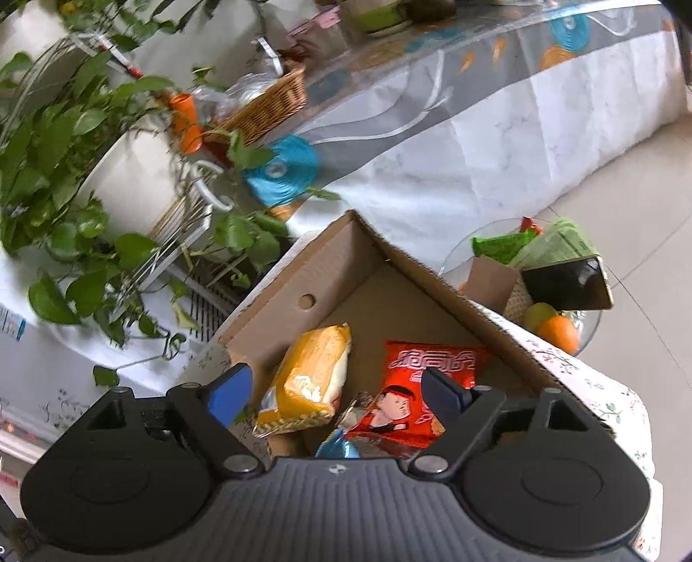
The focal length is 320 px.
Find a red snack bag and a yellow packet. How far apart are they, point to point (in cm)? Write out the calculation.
Red snack bag: at (400, 416), depth ≈ 19.3 cm
Yellow packet: at (301, 399), depth ≈ 23.0 cm
Gap in the image plane ≈ 6.6 cm
Depth gap = 23.0 - 19.3 = 3.7 cm
Straight-line distance = √(gap in the image plane² + depth gap²) = √(6.6² + 3.7²) = 7.6 cm
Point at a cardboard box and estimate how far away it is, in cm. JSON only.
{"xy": [347, 276], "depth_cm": 33.3}
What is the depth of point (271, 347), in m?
0.336
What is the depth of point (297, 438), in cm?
27.4
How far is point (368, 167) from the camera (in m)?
0.442
